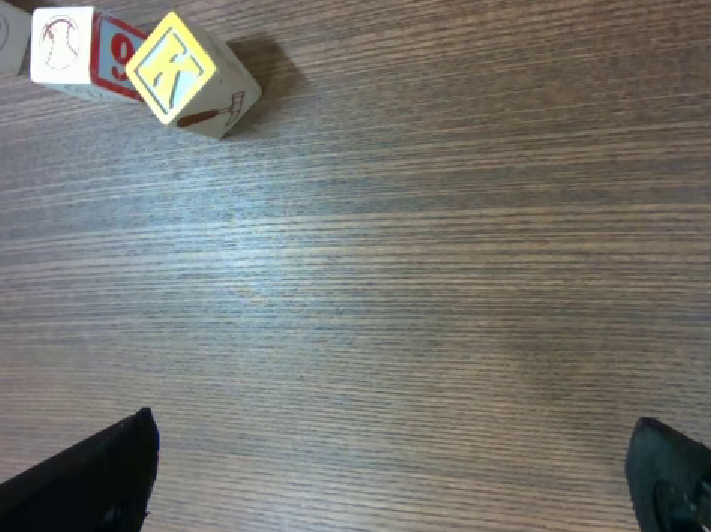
1. Which lateral side of the fingertips, as seen in the photo, is the circle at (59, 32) on? Format: JSON
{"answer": "left"}
2. So in this frame, is the red-and-white cube at (86, 44) off to the left or the right of the gripper? Format: JSON
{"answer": "left"}
